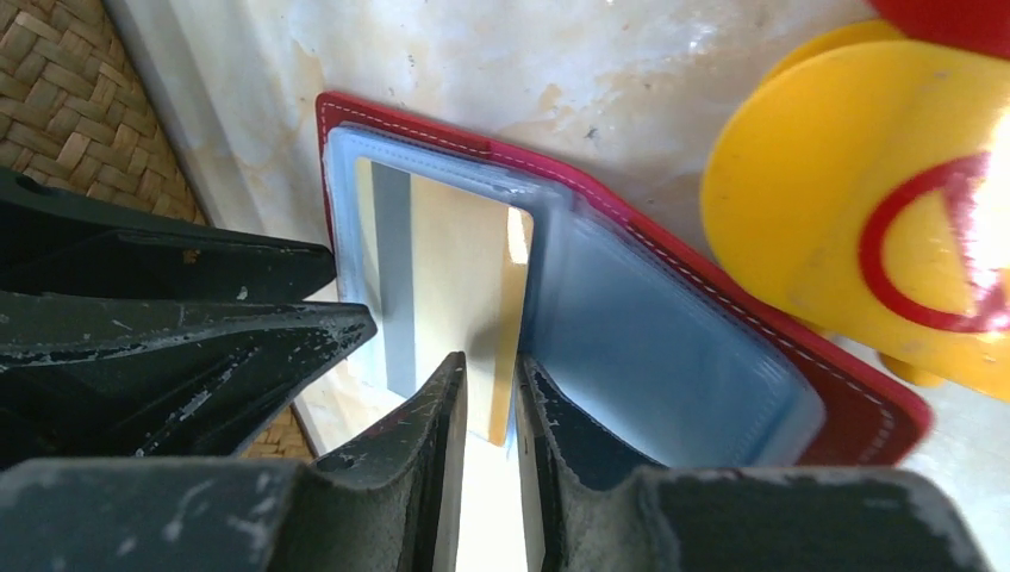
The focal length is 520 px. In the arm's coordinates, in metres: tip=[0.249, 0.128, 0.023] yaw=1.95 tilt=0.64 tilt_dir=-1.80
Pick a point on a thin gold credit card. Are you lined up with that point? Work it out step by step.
Thin gold credit card: pixel (447, 238)
Going straight down, the gripper lands at: (492, 360)
Gap right in the image ≈ -0.013 m
Gap up in the image ≈ 0.035 m
Image right, in the arm's axes = (cos(yaw), sin(yaw)) = (cos(1.95), sin(1.95)) = (-0.370, 0.929)
Image up, in the arm's axes = (-sin(yaw), cos(yaw)) = (-0.929, -0.370)
Move = gap right × image right + gap up × image up = -0.013 × (-0.370, 0.929) + 0.035 × (-0.929, -0.370) = (-0.028, -0.025) m
Goal = tip + move = (0.249, 0.128) + (-0.028, -0.025) = (0.221, 0.103) m
Length of the move = √((-0.028)² + (-0.025)²) = 0.038 m
Lined up (within 0.02 m)? 0.038 ≥ 0.02, so no
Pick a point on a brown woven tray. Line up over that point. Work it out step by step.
Brown woven tray: pixel (82, 137)
Going straight down, the gripper lands at: (492, 360)
Gap right in the image ≈ -0.147 m
Gap up in the image ≈ 0.050 m
Image right, in the arm's axes = (cos(yaw), sin(yaw)) = (cos(1.95), sin(1.95)) = (-0.370, 0.929)
Image up, in the arm's axes = (-sin(yaw), cos(yaw)) = (-0.929, -0.370)
Move = gap right × image right + gap up × image up = -0.147 × (-0.370, 0.929) + 0.050 × (-0.929, -0.370) = (0.008, -0.155) m
Goal = tip + move = (0.249, 0.128) + (0.008, -0.155) = (0.257, -0.027) m
Length of the move = √(0.008² + (-0.155)²) = 0.155 m
Already lined up (within 0.02 m)? 0.155 ≥ 0.02, so no
